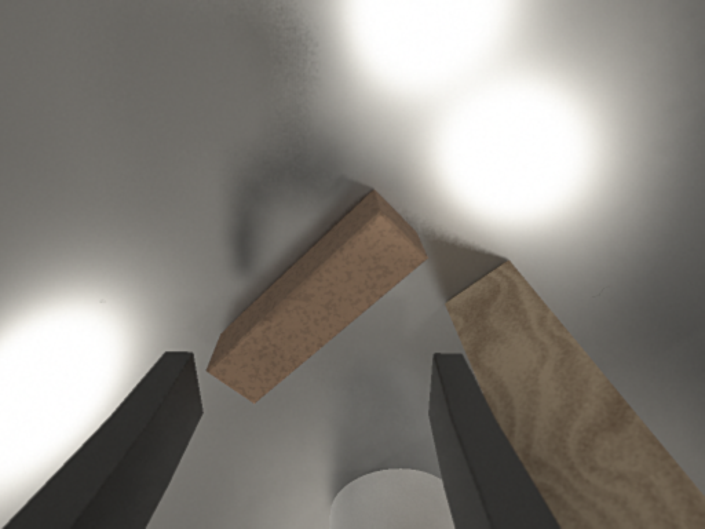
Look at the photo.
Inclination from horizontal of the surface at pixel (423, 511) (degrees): 88
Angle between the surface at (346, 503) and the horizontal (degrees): 87
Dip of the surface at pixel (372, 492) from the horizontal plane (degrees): 88
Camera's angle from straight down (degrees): 26
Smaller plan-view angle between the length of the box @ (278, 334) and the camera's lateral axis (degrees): 44
